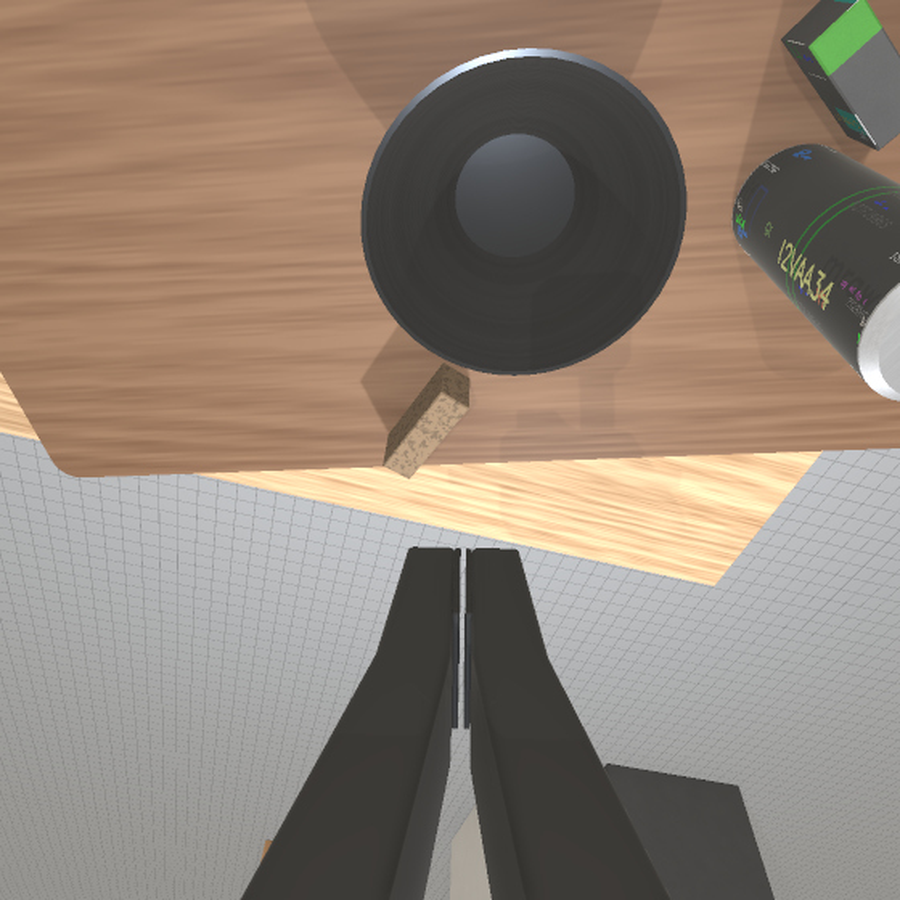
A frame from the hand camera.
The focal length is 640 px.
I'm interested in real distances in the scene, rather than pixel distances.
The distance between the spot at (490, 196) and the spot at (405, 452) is 141 mm.
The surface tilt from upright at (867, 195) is 0°.
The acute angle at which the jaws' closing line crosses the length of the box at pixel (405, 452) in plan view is 56°.
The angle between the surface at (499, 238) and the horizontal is 0°.
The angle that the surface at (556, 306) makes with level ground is 55°.
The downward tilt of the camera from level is 52°.
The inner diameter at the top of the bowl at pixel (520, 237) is 124 mm.
